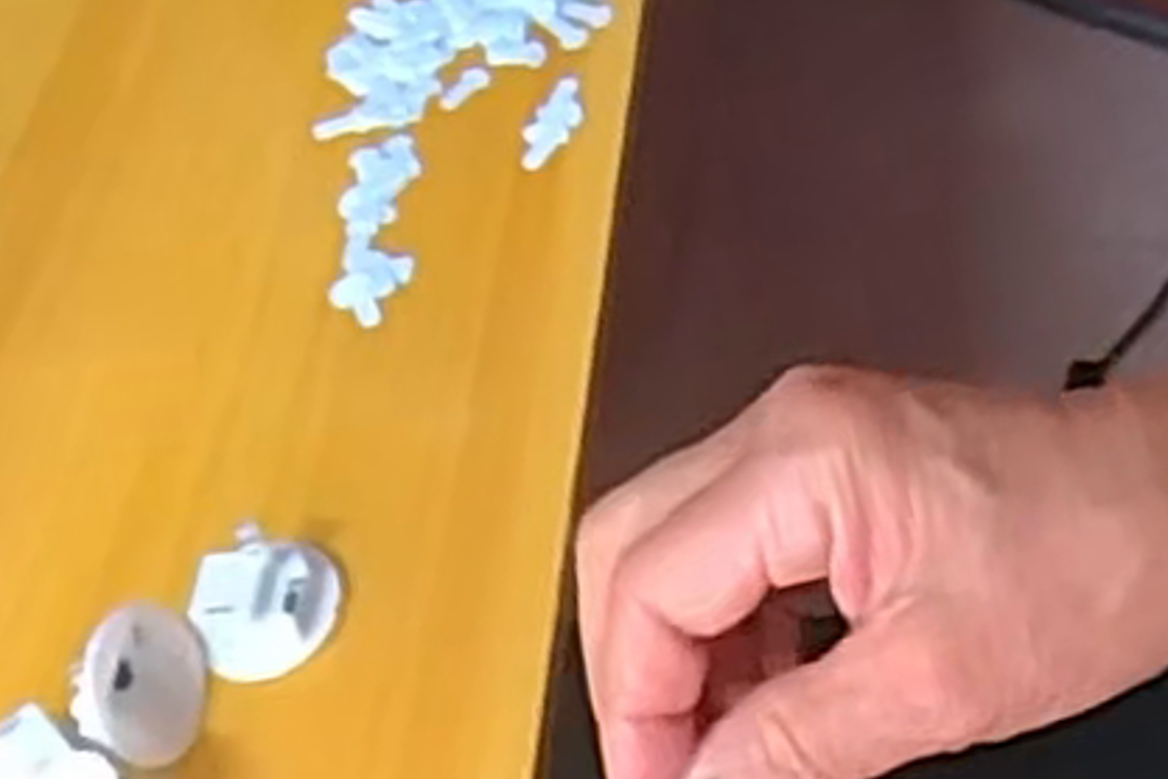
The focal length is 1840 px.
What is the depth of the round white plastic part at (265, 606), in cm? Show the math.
Edges: (253, 526), (253, 686)
Real size ≈ 3.5 cm
Size in the image = 686 − 526 = 160 px
Depth = focal length × real size / size in the image = 1840 × 3.5 / 160 = 40.2 cm
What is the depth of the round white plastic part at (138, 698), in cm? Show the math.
Edges: (140, 602), (140, 775)
Real size ≈ 3.6 cm
Size in the image = 775 − 602 = 173 px
Depth = focal length × real size / size in the image = 1840 × 3.6 / 173 = 38.3 cm
